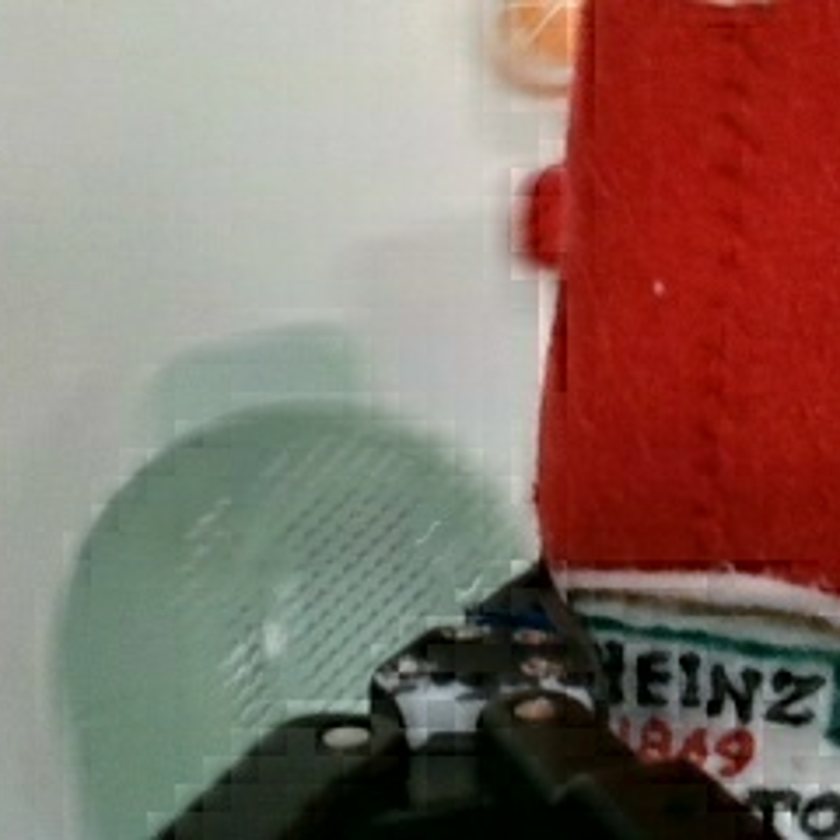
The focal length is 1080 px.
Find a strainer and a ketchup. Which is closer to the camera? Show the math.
Strainer: pixel (271, 593), depth ≈ 41.7 cm
Ketchup: pixel (754, 316), depth ≈ 14.1 cm
Compare the depths: 14.1 < 41.7
Closer to the camera: ketchup
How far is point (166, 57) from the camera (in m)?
0.436
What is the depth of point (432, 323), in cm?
42.4
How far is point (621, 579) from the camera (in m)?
0.138
